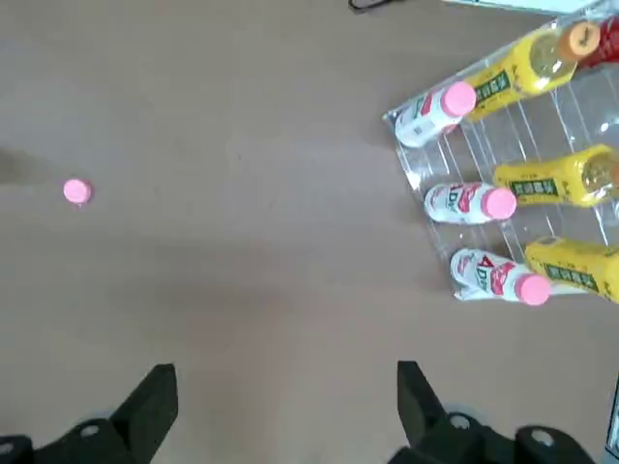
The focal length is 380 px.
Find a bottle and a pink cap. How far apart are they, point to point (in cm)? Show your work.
Bottle: at (476, 202), depth ≈ 48.5 cm
Pink cap: at (458, 99), depth ≈ 44.8 cm
Gap in the image plane ≈ 12.7 cm
Depth gap = 48.5 - 44.8 = 3.7 cm
Distance = sqrt(gap in the image plane^2 + depth gap^2) = sqrt(12.7^2 + 3.7^2) = 13.2 cm
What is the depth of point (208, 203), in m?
0.642
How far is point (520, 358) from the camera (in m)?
0.689
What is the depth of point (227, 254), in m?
0.652
